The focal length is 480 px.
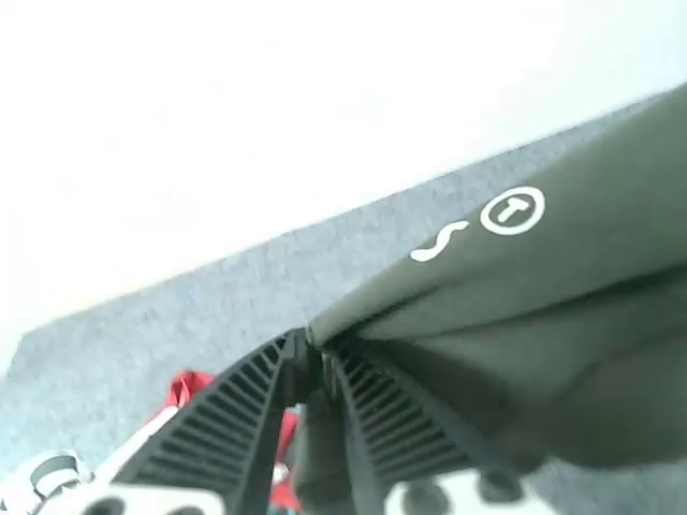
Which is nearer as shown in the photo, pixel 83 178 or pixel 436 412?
pixel 436 412

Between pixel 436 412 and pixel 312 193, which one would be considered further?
pixel 312 193

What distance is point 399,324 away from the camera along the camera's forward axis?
129 millimetres

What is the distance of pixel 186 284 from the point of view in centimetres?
57.3

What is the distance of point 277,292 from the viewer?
514mm

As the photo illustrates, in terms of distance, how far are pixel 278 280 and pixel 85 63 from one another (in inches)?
10.57

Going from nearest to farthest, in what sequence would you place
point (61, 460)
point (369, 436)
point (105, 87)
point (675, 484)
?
1. point (369, 436)
2. point (675, 484)
3. point (61, 460)
4. point (105, 87)

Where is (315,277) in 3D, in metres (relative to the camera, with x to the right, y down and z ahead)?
(-0.028, 0.020, 0.509)

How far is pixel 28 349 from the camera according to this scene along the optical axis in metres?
0.60

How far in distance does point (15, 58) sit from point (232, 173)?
0.692 feet

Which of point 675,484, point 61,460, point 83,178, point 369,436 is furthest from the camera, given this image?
point 83,178

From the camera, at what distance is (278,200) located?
21.94 inches

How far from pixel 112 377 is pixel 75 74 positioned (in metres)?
0.30

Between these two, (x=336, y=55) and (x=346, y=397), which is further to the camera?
(x=336, y=55)

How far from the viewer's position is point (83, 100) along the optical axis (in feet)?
1.47

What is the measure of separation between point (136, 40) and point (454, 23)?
283 millimetres

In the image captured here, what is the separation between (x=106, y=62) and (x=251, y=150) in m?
0.15

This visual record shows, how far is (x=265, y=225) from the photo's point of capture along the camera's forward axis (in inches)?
22.85

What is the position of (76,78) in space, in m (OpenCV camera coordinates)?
(-0.236, -0.160, 0.433)

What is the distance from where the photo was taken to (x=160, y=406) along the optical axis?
469mm

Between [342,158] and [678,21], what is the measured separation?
35.6 cm

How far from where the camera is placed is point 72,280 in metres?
0.60

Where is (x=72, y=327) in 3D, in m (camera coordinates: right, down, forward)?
(-0.328, 0.084, 0.593)
